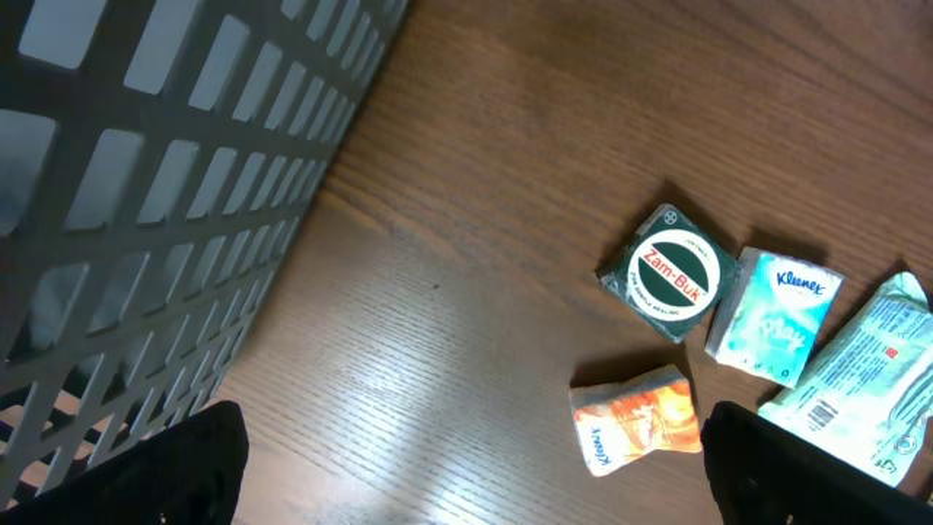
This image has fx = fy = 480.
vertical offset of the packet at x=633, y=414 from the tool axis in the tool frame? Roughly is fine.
Move the gripper 0.14 metres down.
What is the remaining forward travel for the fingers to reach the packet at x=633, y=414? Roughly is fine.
It's 0.15 metres.
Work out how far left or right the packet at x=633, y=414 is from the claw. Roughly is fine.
I'd say 0.10 metres right.
